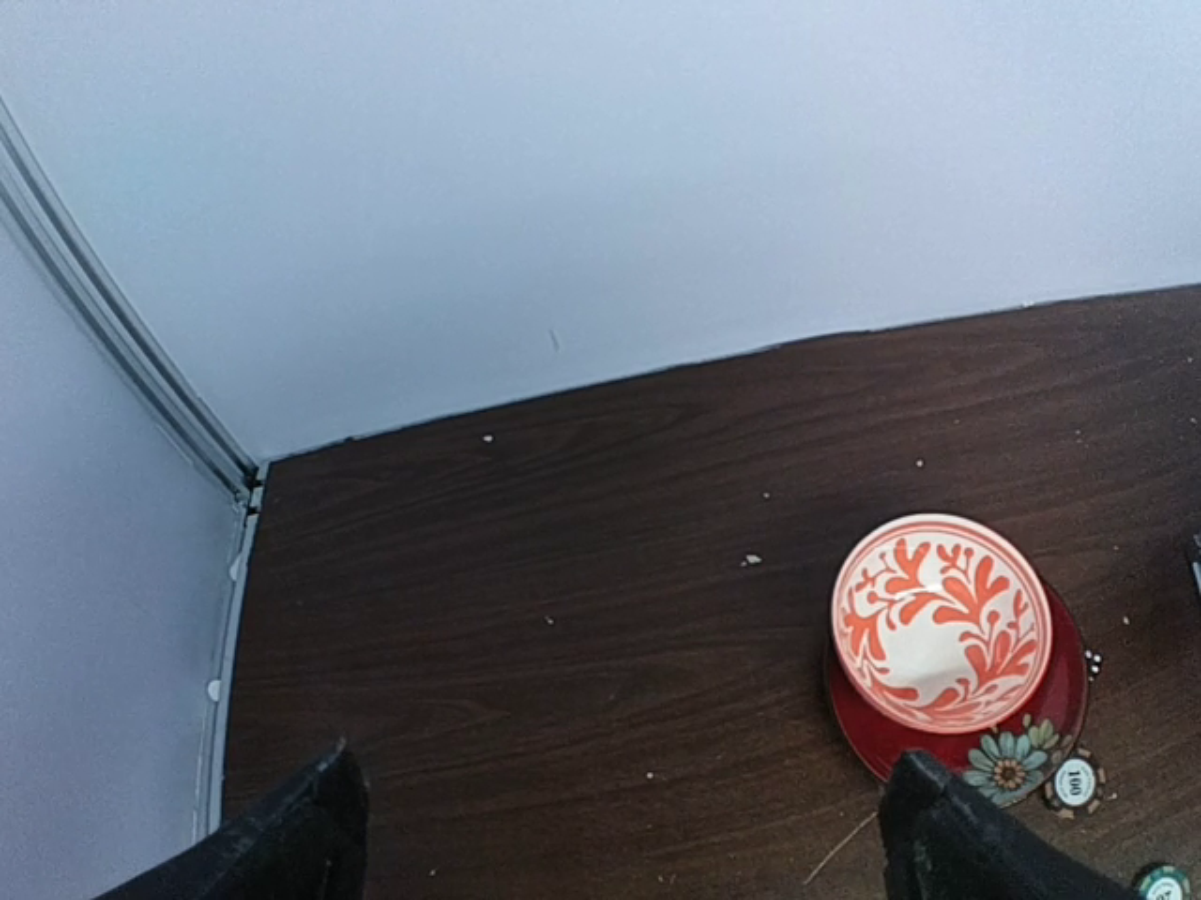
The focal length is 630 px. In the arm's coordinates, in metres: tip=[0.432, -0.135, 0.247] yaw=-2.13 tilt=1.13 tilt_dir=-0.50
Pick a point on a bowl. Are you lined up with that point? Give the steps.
Bowl: at (941, 608)
Going straight down, the gripper lands at: (684, 873)
Gap right in the picture ≈ 0.148 m
Gap up in the picture ≈ 0.122 m
Picture right, in the arm's axes = (cos(yaw), sin(yaw)) = (cos(-2.13), sin(-2.13)) = (-0.531, -0.848)
Picture up, in the arm's axes = (-sin(yaw), cos(yaw)) = (0.848, -0.531)
Move = gap right × picture right + gap up × picture up = 0.148 × (-0.531, -0.848) + 0.122 × (0.848, -0.531) = (0.025, -0.190) m
Target = tip + move = (0.432, -0.135) + (0.025, -0.190) = (0.457, -0.325) m
Length of the move = √(0.025² + (-0.190)²) = 0.192 m
Lined up (within 0.02 m)? 0.192 ≥ 0.02, so no
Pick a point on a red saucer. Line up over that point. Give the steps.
Red saucer: at (1010, 758)
Going straight down, the gripper lands at: (684, 873)
Gap right in the picture ≈ 0.177 m
Gap up in the picture ≈ 0.035 m
Picture right, in the arm's axes = (cos(yaw), sin(yaw)) = (cos(-2.13), sin(-2.13)) = (-0.531, -0.848)
Picture up, in the arm's axes = (-sin(yaw), cos(yaw)) = (0.848, -0.531)
Move = gap right × picture right + gap up × picture up = 0.177 × (-0.531, -0.848) + 0.035 × (0.848, -0.531) = (-0.064, -0.169) m
Target = tip + move = (0.432, -0.135) + (-0.064, -0.169) = (0.368, -0.304) m
Length of the move = √((-0.064)² + (-0.169)²) = 0.181 m
Lined up before moving (within 0.02 m)? 0.181 ≥ 0.02, so no
